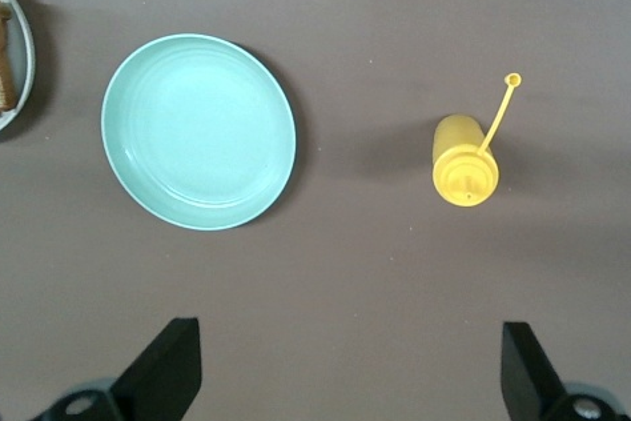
1. How should I move — left/right, up/down — so the gripper aims at the mint-green plate @ (197, 123) (inches)? Don't use digits.
seven inches left / two inches up
2. With 20 inches more along my pointing direction, would I still be short of the mint-green plate @ (197, 123)?
no
